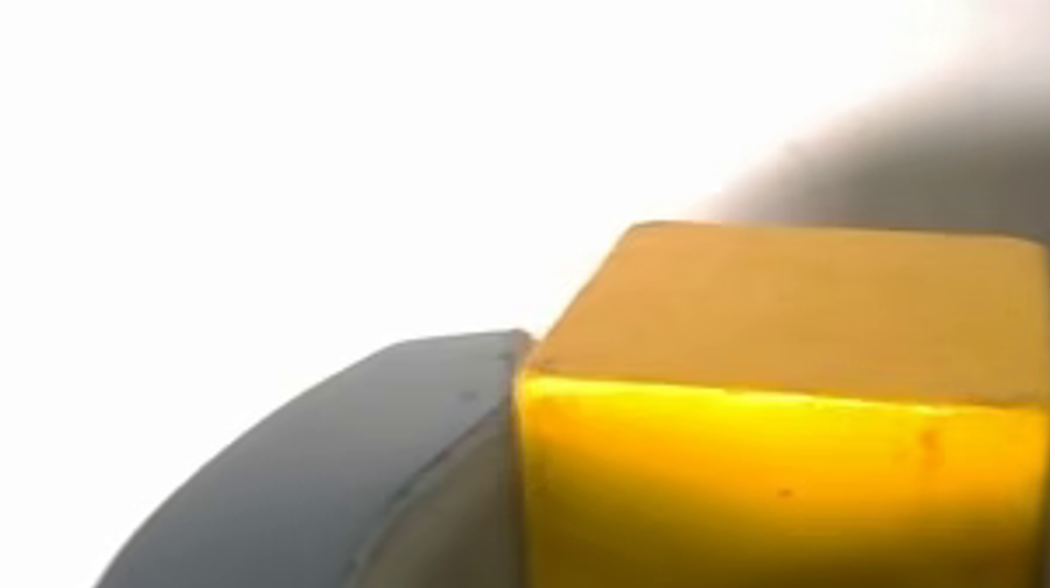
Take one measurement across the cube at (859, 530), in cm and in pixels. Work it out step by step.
Real span ~ 3.9 cm
Opposite edges: (522, 510), (1043, 541)
Apparent span = sqrt((1043 - 522)**2 + (541 - 510)**2) = 522 px
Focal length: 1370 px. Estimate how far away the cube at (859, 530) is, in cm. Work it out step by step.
Distance from the camera = focal length * real span / apparent span = 1370 * 3.9 / 522 = 10.2 cm
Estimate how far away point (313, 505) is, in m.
0.096
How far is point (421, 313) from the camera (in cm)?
23.2
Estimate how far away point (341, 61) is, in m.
0.213
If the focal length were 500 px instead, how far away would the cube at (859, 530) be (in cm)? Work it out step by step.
Distance from the camera = focal length * real span / apparent span = 500 * 3.9 / 522 = 3.7 cm
